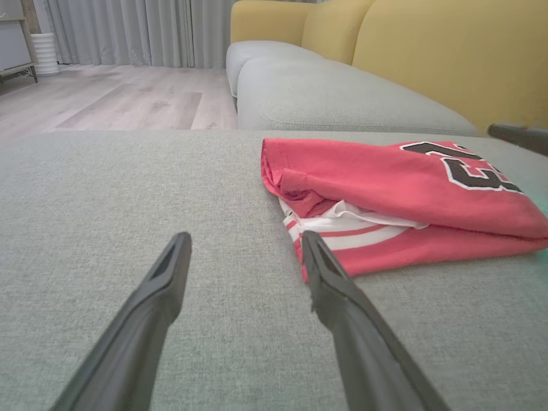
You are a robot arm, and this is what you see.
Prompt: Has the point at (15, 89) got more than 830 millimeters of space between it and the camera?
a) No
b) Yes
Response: b)

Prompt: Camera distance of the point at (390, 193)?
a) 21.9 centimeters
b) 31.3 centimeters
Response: a)

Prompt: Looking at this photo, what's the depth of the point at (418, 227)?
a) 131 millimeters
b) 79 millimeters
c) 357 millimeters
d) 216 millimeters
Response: d)

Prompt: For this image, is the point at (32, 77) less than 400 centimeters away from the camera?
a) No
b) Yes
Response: b)

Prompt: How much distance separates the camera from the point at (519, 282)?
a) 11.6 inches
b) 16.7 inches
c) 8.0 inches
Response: c)

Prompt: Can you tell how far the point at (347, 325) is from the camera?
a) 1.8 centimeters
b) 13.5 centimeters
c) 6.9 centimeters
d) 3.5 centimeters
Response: c)

